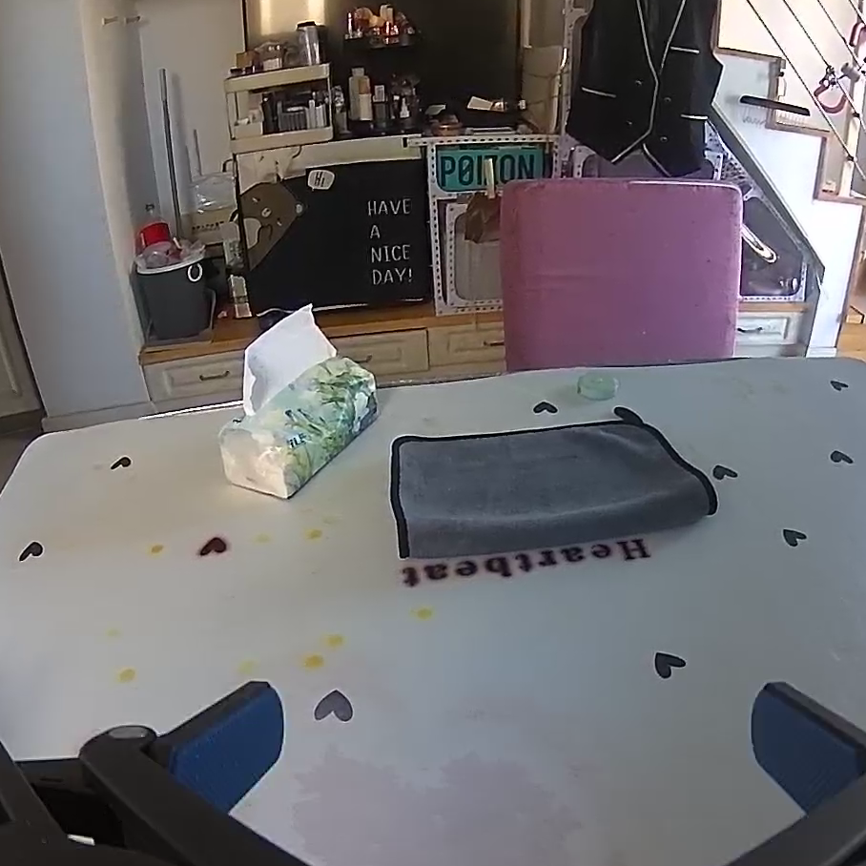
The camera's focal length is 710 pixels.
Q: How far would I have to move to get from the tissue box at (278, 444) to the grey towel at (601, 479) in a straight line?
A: 324 millimeters
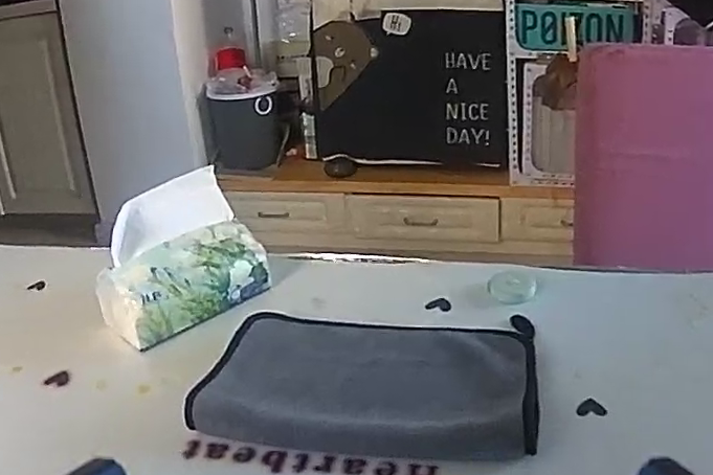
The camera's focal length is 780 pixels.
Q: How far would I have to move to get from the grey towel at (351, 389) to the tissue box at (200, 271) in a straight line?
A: 226 millimeters
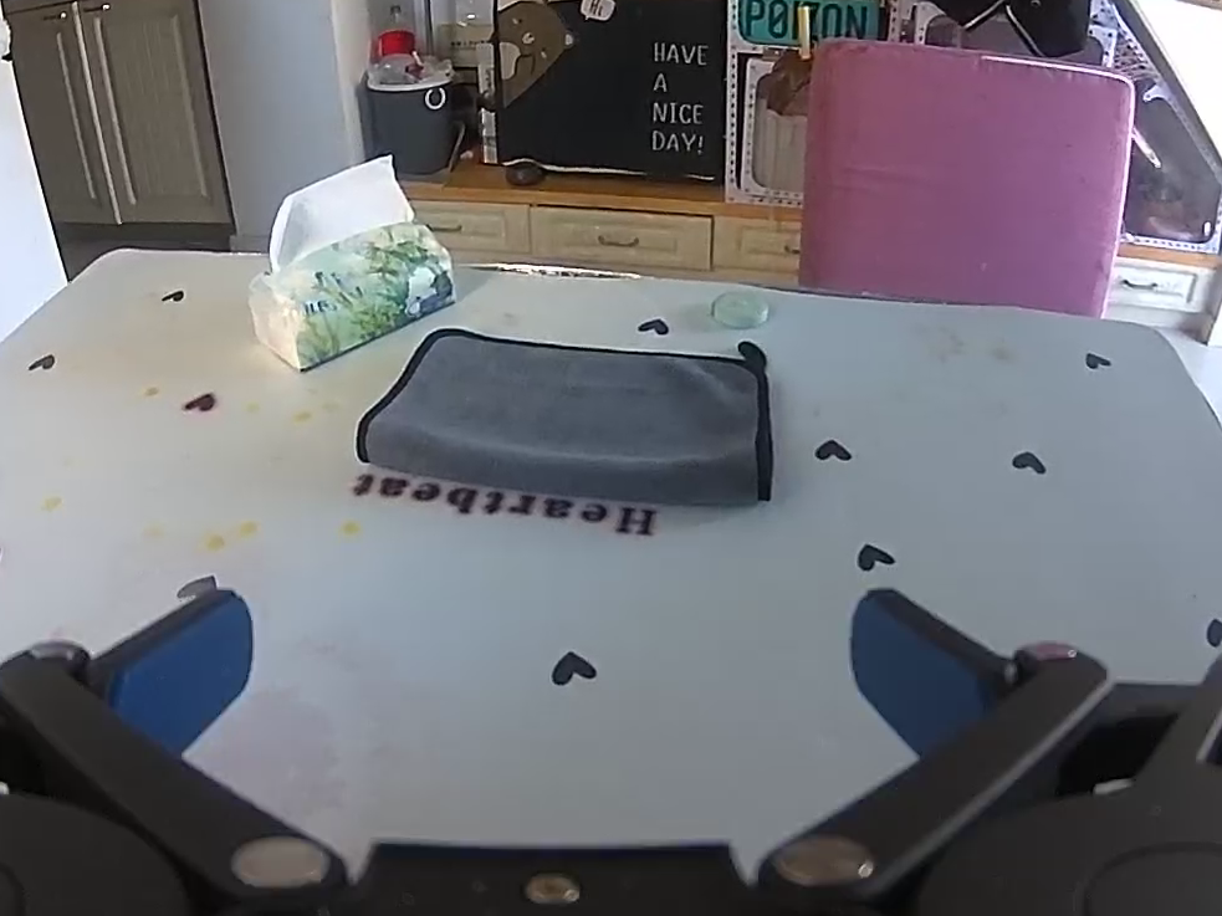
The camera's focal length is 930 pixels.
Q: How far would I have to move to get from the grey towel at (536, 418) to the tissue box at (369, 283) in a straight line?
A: 213 millimeters
